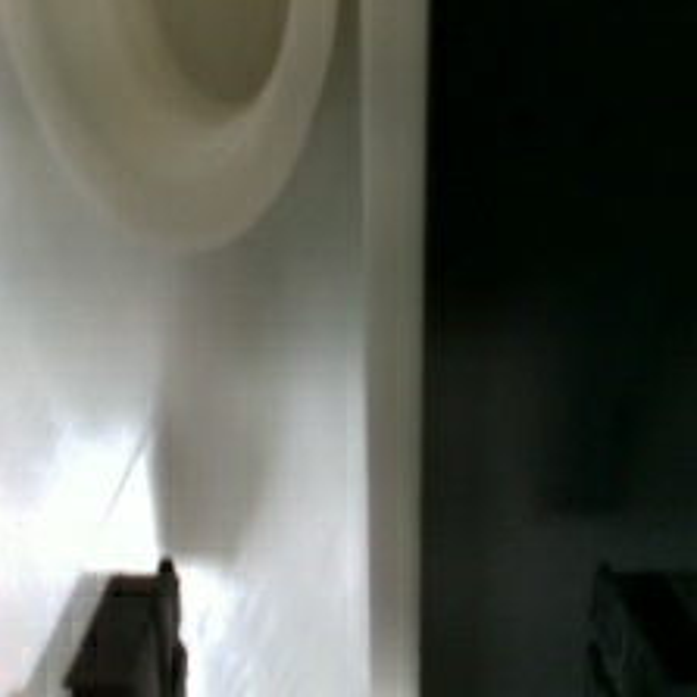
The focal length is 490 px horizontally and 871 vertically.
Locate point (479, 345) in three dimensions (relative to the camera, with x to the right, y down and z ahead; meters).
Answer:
(0.025, 0.000, 0.094)

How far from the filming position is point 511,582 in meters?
0.106

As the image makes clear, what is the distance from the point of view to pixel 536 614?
0.352 ft

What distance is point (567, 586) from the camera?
4.15 inches

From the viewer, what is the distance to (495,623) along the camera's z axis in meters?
0.108

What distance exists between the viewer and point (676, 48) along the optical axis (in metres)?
0.081

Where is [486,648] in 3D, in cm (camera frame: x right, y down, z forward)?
(3.0, 3.7, 10.9)

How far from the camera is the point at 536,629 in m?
0.108

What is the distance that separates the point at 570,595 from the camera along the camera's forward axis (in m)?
0.106

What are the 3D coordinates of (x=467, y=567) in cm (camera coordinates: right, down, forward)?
(2.5, 2.6, 10.5)

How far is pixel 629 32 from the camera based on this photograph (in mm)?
81

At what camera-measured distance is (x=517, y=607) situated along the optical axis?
10.7 cm
